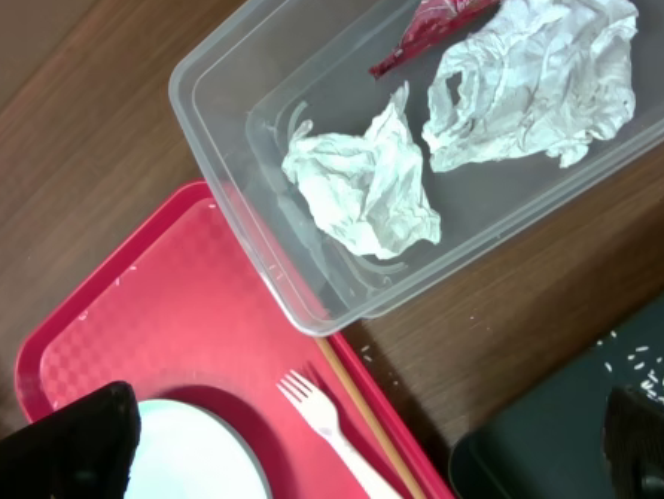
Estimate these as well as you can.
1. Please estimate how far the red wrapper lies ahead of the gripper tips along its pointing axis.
27.7 cm
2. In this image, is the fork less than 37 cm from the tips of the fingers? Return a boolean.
true
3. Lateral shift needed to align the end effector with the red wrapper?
right: 5.2 cm
